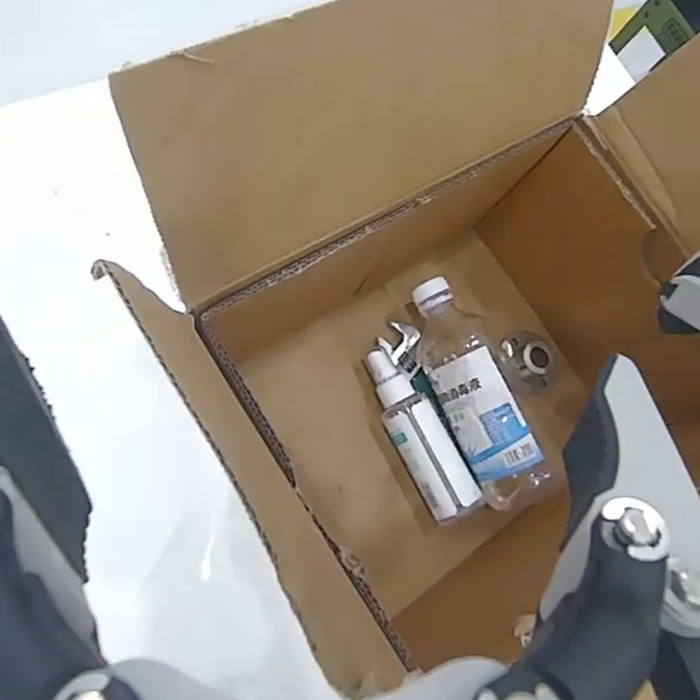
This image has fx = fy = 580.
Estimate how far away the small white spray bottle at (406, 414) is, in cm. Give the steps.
Real size ≈ 13.7 cm
Edges: (372, 352), (463, 514)
Size in the image = √((463 - 372)² + (514 - 352)²) = 186 px
Depth = focal length · real size / size in the image = 580 · 13.7 / 186 = 42.7 cm
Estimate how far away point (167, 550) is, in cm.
40.1
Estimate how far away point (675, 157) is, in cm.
37.0
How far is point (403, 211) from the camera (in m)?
0.34
